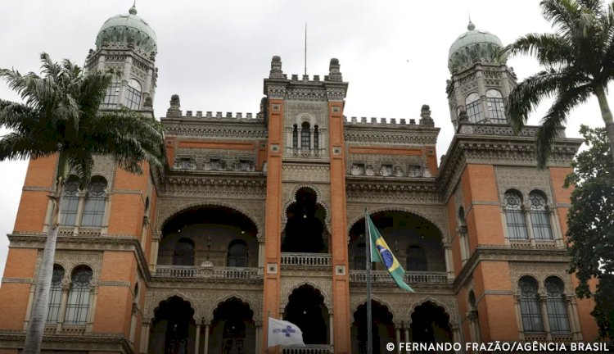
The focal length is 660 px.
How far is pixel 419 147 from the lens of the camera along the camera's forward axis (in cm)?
3991

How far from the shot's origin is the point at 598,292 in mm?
22500

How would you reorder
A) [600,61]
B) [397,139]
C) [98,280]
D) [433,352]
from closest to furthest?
[600,61] < [98,280] < [433,352] < [397,139]

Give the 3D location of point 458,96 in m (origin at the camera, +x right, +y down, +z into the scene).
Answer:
(8.41, -4.47, 36.56)

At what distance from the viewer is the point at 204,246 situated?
3609cm

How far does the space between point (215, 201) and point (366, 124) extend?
10.9 m

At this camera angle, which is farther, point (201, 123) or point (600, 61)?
point (201, 123)

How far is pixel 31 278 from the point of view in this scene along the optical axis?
93.0ft

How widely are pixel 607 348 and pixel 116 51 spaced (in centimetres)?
2805

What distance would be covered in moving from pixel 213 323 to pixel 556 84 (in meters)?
20.3

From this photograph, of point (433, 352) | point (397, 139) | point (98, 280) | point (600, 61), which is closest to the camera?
point (600, 61)

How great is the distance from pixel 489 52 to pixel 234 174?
15.9 meters

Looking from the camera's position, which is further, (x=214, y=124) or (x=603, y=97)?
(x=214, y=124)

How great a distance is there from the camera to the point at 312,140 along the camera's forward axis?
3572cm

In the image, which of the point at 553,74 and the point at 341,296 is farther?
the point at 341,296

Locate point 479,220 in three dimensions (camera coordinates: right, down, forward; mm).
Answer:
(7952, 1983, 30453)

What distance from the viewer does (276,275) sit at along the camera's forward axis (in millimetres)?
31672

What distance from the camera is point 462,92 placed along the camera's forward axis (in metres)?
36.6

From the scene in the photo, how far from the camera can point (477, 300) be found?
2973cm

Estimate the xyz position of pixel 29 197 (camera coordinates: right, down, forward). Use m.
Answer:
(-12.66, 0.91, 30.06)

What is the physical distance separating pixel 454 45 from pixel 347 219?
481 inches

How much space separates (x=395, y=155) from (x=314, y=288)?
11484mm

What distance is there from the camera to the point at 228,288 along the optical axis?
32.9m
